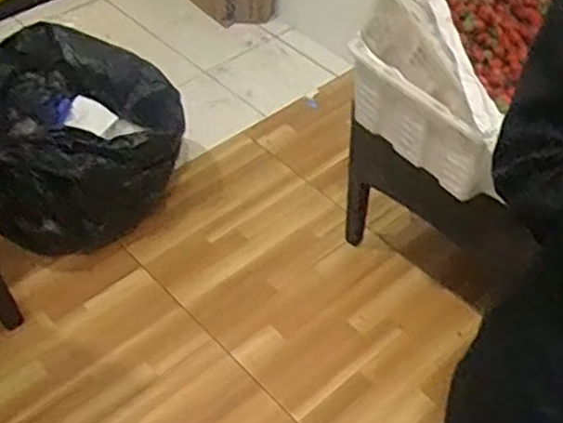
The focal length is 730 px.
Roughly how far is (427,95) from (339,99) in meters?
0.85

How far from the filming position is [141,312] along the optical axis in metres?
1.64

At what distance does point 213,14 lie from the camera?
221.2 centimetres

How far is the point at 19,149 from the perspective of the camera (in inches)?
61.19

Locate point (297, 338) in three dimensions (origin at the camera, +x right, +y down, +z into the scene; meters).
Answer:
(0.036, 0.280, 1.608)

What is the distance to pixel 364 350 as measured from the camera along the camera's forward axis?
5.167 feet

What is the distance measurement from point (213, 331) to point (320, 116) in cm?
73.2

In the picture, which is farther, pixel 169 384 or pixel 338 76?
pixel 338 76

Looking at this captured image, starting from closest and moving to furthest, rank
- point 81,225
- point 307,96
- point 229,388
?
1. point 229,388
2. point 81,225
3. point 307,96

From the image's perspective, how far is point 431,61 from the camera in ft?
3.99

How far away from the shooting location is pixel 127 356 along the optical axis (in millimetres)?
1547

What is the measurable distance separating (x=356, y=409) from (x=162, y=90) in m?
0.86

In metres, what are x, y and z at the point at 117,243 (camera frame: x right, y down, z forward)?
(-0.375, 0.072, 1.680)

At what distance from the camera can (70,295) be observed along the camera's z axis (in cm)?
168.0

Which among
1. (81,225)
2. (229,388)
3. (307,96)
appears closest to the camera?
(229,388)

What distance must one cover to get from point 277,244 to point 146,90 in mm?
478

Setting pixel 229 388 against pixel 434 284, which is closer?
pixel 229 388

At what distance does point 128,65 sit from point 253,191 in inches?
17.26

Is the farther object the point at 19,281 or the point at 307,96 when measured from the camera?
the point at 307,96

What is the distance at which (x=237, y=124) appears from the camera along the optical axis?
203.1 cm

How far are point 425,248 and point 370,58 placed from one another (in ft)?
1.92

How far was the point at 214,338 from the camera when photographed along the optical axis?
5.235ft

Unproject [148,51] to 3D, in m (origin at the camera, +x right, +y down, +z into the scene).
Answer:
(-0.377, -0.452, 2.079)
